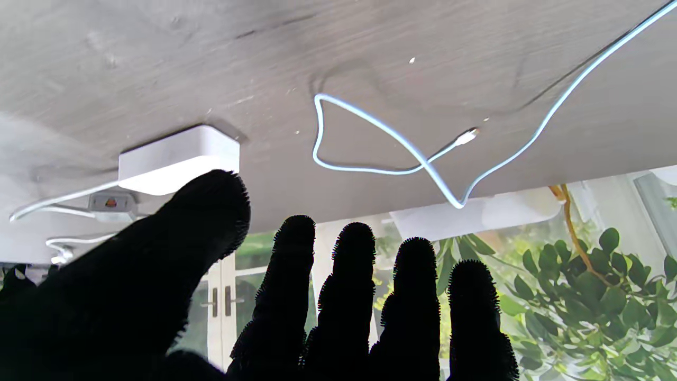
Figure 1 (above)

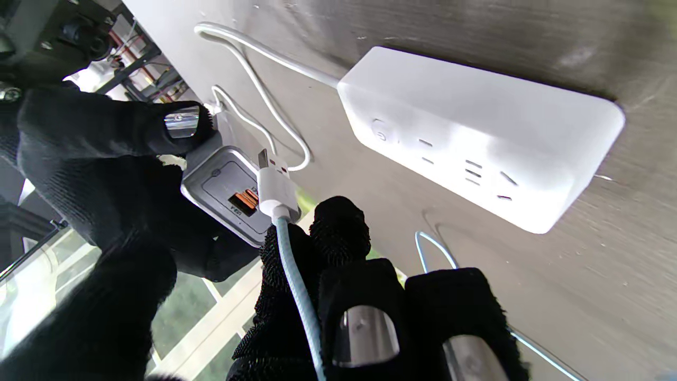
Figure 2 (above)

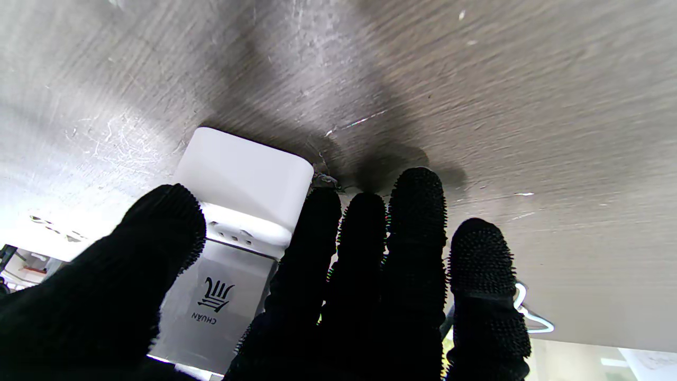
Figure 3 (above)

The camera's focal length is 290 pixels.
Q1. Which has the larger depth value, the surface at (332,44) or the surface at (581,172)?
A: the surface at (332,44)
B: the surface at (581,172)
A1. B: the surface at (581,172)

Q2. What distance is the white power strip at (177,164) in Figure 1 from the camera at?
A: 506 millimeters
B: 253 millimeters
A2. B: 253 millimeters

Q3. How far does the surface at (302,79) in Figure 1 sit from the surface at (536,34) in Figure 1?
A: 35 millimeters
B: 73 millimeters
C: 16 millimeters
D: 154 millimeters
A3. D: 154 millimeters

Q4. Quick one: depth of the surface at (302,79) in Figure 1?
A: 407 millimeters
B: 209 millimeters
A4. B: 209 millimeters

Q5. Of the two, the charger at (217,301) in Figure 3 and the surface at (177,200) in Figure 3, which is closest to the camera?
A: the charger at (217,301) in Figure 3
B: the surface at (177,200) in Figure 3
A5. B: the surface at (177,200) in Figure 3

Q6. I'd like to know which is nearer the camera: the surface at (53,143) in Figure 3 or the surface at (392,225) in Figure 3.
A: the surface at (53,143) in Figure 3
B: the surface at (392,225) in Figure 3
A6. B: the surface at (392,225) in Figure 3

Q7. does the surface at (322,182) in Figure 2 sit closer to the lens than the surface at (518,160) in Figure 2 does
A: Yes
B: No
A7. B: No

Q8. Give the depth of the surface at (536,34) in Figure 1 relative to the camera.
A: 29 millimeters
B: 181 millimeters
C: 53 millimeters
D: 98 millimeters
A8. B: 181 millimeters

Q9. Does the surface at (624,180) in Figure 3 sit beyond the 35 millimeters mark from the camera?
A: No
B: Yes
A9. B: Yes

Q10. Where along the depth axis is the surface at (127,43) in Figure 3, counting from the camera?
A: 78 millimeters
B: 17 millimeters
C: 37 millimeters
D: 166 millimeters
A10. A: 78 millimeters

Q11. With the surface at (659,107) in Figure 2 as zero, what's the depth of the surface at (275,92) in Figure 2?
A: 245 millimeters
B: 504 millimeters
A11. A: 245 millimeters

